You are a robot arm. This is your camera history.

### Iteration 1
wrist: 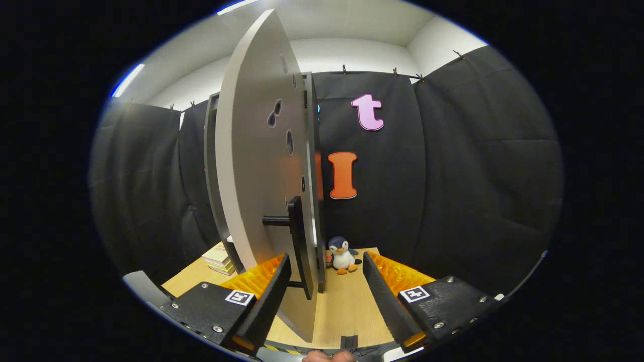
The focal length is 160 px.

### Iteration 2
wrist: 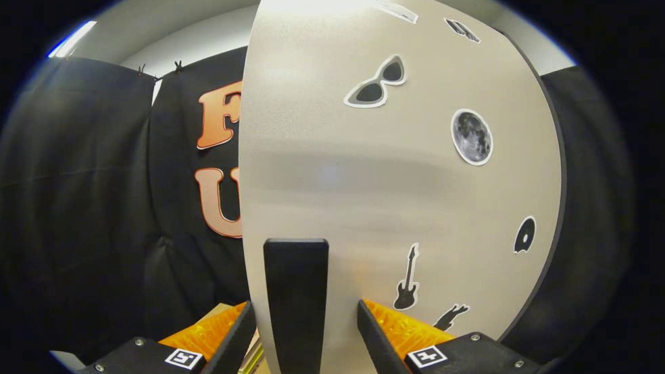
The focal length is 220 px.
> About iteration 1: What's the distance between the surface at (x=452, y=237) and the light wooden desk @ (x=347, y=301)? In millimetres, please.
790
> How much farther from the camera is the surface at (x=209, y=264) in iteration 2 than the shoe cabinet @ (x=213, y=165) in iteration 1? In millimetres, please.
313
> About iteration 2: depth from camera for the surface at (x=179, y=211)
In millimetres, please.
809
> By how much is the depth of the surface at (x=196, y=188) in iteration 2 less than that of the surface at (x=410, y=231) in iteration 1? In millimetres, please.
205
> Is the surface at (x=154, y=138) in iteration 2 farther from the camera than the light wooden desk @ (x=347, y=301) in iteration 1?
yep
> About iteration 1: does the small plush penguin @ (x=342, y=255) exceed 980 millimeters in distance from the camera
nope
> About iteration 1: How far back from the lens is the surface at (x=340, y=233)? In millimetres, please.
1055
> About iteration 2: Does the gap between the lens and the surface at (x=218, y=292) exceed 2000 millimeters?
nope
